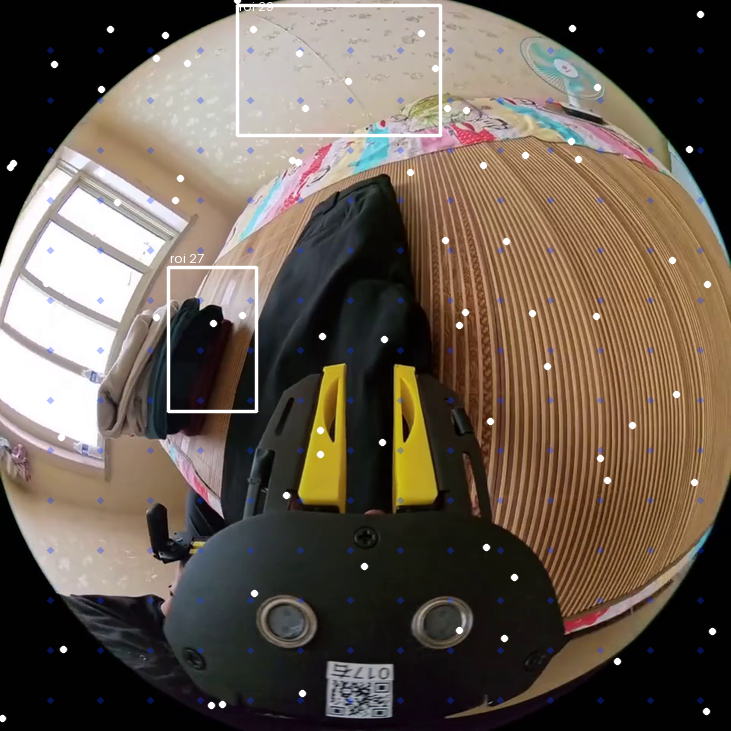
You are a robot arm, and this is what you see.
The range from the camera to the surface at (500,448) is 16.1 cm.
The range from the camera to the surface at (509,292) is 19.7 cm.
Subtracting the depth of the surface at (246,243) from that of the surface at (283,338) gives -38.0 cm.
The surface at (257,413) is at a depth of 30.5 cm.
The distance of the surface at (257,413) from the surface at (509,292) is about 37.8 cm.
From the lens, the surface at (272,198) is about 81.6 cm away.
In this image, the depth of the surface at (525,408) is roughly 16.0 cm.
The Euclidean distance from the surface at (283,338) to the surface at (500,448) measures 32.3 cm.
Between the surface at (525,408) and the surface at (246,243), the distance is 101.4 cm.
